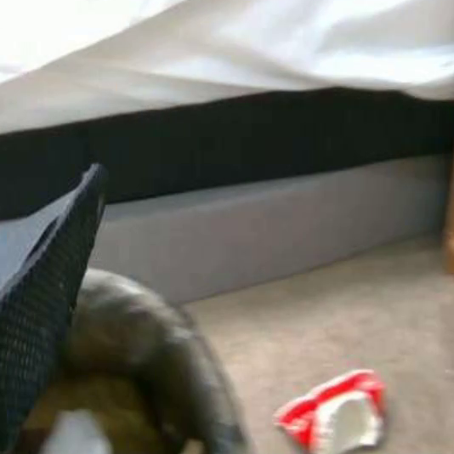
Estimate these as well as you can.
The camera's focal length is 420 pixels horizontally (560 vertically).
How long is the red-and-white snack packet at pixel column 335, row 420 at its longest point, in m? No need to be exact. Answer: around 0.14 metres
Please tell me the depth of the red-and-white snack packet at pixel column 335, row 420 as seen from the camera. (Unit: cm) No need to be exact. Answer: around 60 centimetres
